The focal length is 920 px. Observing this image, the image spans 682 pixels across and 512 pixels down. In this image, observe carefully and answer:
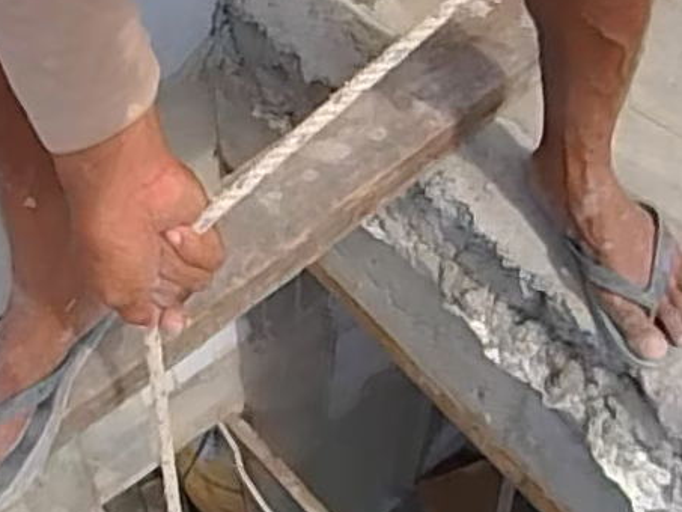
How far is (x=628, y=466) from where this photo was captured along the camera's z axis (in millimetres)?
973

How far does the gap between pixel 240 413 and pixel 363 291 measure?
952 mm

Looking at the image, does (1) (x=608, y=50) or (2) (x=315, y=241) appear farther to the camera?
(2) (x=315, y=241)

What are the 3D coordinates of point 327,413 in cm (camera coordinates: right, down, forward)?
(-4.4, 45.1, 270.4)

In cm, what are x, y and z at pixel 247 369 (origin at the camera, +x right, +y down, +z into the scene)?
(-20.7, 24.8, 202.6)

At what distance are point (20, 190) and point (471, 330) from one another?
1.833ft

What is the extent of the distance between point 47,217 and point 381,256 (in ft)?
1.746

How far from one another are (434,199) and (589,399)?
263mm

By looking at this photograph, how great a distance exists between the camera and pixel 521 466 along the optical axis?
45.39 inches

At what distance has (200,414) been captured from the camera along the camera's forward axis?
205.3 centimetres

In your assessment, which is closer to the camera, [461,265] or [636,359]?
[636,359]

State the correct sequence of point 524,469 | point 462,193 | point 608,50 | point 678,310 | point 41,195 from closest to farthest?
point 41,195 → point 608,50 → point 678,310 → point 462,193 → point 524,469

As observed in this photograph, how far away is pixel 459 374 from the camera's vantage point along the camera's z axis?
1.146m

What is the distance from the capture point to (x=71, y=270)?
30.47 inches

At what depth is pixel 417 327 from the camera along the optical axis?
1.168 meters

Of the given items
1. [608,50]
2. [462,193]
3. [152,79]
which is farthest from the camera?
[462,193]

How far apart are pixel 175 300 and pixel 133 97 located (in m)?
0.144

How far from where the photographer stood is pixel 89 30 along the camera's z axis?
1.460ft

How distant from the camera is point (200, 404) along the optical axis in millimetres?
2032

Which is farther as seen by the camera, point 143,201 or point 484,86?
point 484,86

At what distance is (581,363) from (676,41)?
49.9cm

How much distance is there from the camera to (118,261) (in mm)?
505

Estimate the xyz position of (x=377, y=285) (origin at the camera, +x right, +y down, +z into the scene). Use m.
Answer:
(0.045, 0.037, 1.197)
